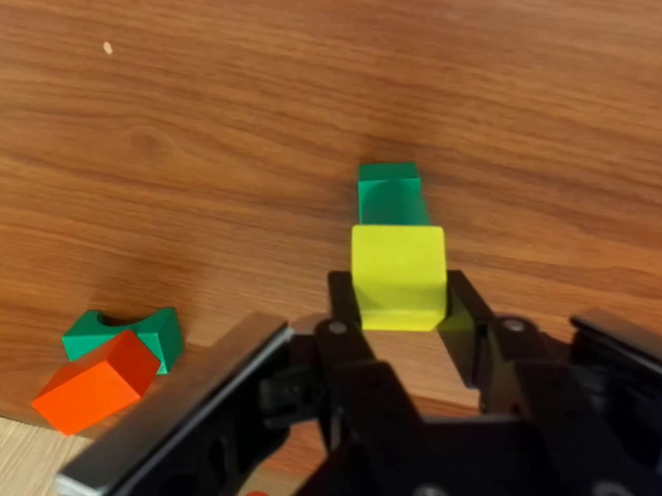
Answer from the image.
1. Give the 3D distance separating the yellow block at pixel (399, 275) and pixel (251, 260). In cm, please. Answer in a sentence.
A string stretched from the yellow block at pixel (399, 275) to pixel (251, 260) would measure 16.3 cm.
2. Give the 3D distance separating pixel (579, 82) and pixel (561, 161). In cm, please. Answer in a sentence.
A string stretched from pixel (579, 82) to pixel (561, 161) would measure 4.0 cm.
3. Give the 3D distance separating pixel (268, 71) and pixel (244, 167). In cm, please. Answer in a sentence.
A string stretched from pixel (268, 71) to pixel (244, 167) would measure 5.4 cm.
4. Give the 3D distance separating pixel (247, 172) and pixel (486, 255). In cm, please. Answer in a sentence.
A string stretched from pixel (247, 172) to pixel (486, 255) would measure 14.5 cm.
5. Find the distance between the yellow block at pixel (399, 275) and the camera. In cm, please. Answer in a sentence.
Seen from the camera, the yellow block at pixel (399, 275) lies at a depth of 16.1 cm.
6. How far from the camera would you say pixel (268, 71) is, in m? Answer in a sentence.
The range from the camera to pixel (268, 71) is 0.261 m.
